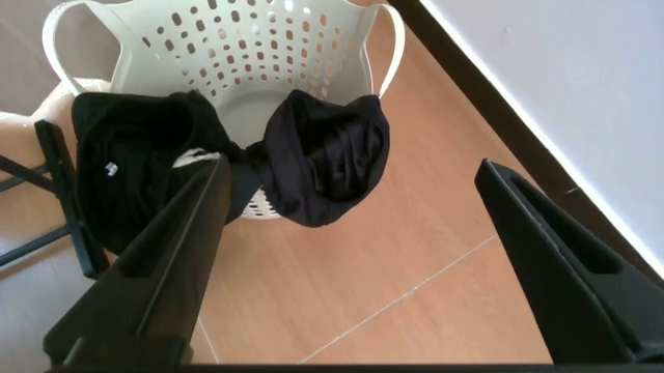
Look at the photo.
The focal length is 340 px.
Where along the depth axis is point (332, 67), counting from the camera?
66.4 centimetres.
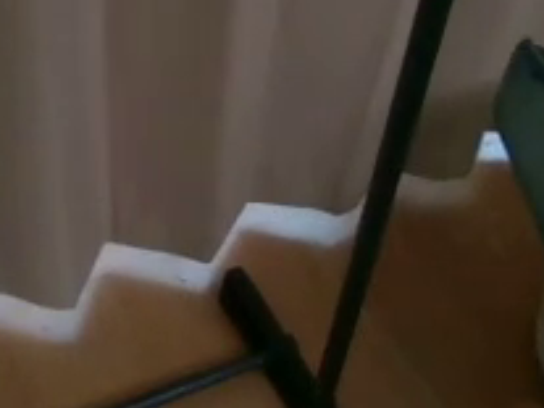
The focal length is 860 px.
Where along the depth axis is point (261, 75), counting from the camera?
101.1 centimetres.
